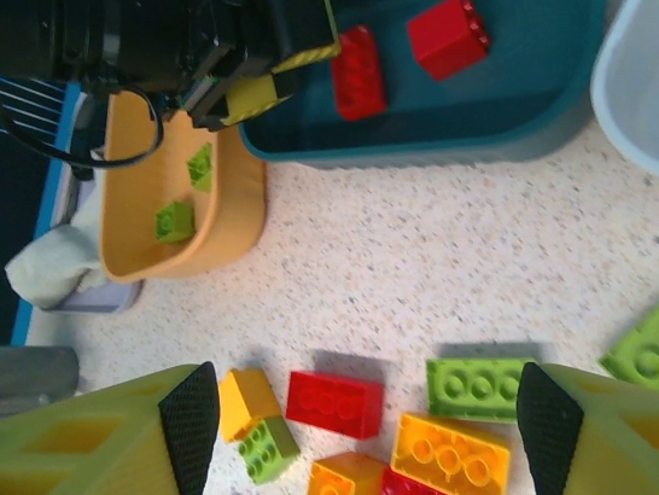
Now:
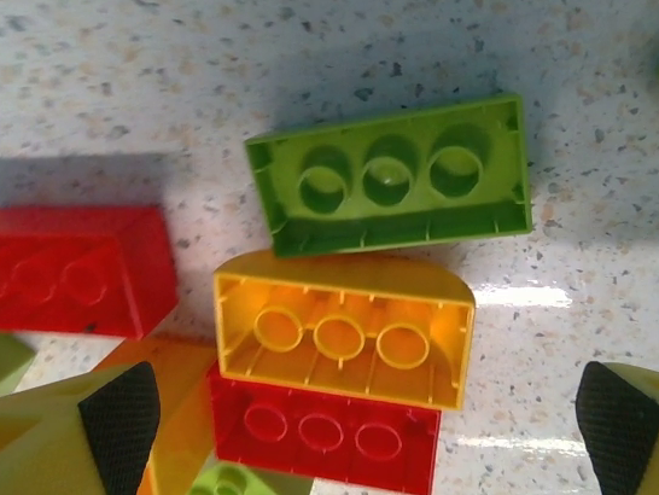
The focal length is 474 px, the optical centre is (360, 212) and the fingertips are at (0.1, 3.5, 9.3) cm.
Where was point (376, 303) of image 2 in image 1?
[468, 444]
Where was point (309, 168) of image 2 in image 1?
[450, 377]
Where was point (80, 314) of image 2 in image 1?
[339, 423]
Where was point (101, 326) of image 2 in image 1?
[346, 431]
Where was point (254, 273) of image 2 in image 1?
[418, 417]
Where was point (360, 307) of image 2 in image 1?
[460, 446]
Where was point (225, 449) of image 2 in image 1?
out of view
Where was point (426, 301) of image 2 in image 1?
[490, 446]
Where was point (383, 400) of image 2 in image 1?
out of view
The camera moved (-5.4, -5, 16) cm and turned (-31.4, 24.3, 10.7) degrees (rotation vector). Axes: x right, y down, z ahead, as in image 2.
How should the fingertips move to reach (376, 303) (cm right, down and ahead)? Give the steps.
Match in image 1: (468, 444)
Lens distortion: small
Without the rotation = (468, 444) rotated by (31.4, -24.3, -10.7) degrees = (273, 162)
Disparity in y = 162 − 303 = -141 px
Pixels from centre = 162 − 212 = -50 px
Depth = (focal length × move down − pixels from centre × move ahead) ÷ disparity = (474 × (-5) − (-50) × 16) ÷ (-141) = (-2370 − (-800)) ÷ (-141) = -1570 ÷ (-141) = 11.1 cm
Right of the camera = (x − centre x) × depth ÷ focal length = (376 − 360) × 11.1 ÷ 474 = 0.4 cm
Down from the camera = (y − centre y) × depth ÷ focal length = (303 − 212) × 11.1 ÷ 474 = 2.1 cm
From the fingertips = (right, down, depth) − fingertips = (0.4, 2.1, 11.1) − (0.1, 3.5, 9.3) = (0.3, -1.4, 1.8) cm
Would closing now pinch that exact spot? no
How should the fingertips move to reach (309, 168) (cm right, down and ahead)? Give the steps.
Match in image 1: (450, 377)
Lens distortion: small
Without the rotation = (450, 377) rotated by (31.4, -24.3, -10.7) degrees = (246, 107)
Disparity in x = 246 − 309 = -63 px
Pixels from centre = 246 − 360 = -114 px
Depth = (focal length × move right − pixels from centre × move ahead) ÷ disparity = (474 × (-5.4) − (-114) × 16) ÷ (-63) = (-2559.6 − (-1824)) ÷ (-63) = -735.6 ÷ (-63) = 11.7 cm
Right of the camera = (x − centre x) × depth ÷ focal length = (309 − 360) × 11.7 ÷ 474 = -1.3 cm
Down from the camera = (y − centre y) × depth ÷ focal length = (168 − 212) × 11.7 ÷ 474 = -1.1 cm
From the fingertips = (right, down, depth) − fingertips = (-1.3, -1.1, 11.7) − (0.1, 3.5, 9.3) = (-1.4, -4.6, 2.4) cm
Would closing now pinch that exact spot? no
